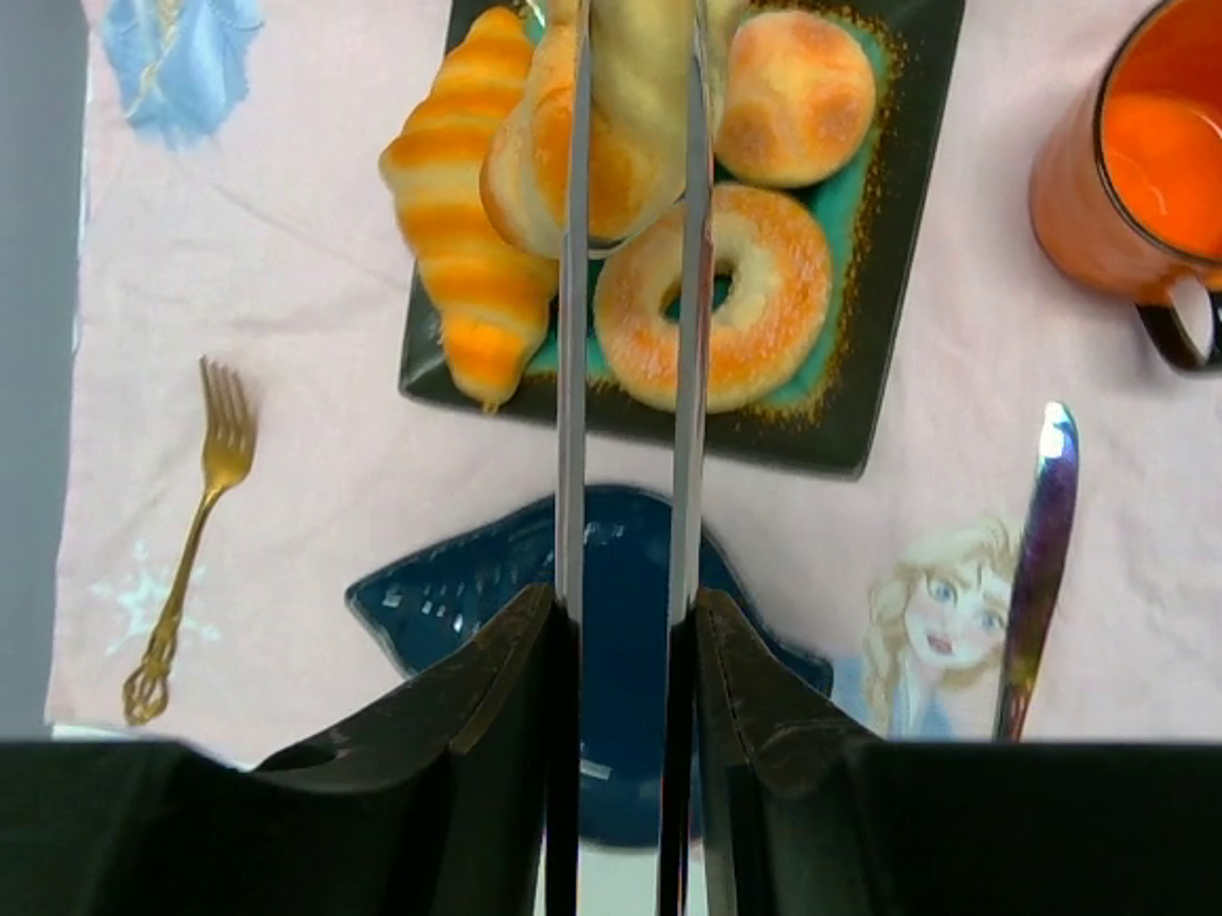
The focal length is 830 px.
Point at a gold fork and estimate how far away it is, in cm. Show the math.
Pixel: (228, 450)
Edges: (153, 717), (236, 372)
Size in the image = √((236 − 153)² + (717 − 372)²) = 355 px
True size ≈ 18.8 cm
Distance from the camera = focal length × true size / size in the image = 830 × 18.8 / 355 = 44.0 cm
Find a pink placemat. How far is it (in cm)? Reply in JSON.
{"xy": [252, 277], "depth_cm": 39.4}
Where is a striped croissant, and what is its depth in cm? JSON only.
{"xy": [465, 212], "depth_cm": 31.4}
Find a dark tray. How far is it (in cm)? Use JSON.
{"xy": [895, 254], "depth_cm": 33.6}
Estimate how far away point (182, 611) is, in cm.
42.2
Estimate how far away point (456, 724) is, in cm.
8.5
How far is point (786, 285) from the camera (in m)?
0.318
